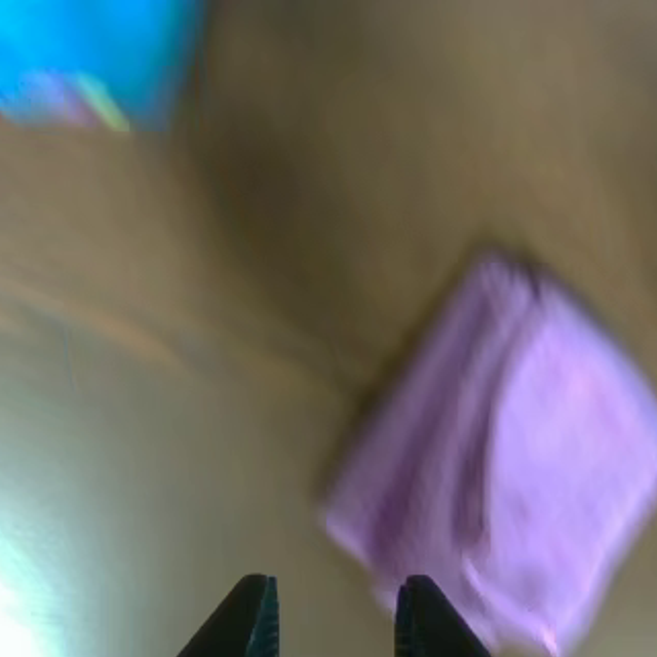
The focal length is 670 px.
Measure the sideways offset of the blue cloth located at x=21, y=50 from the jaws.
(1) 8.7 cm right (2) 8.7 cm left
(2) 8.7 cm left
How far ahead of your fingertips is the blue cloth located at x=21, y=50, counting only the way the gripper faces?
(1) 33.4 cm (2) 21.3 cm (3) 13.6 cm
(3) 13.6 cm
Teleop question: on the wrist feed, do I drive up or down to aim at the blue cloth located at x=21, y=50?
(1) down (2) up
(2) up
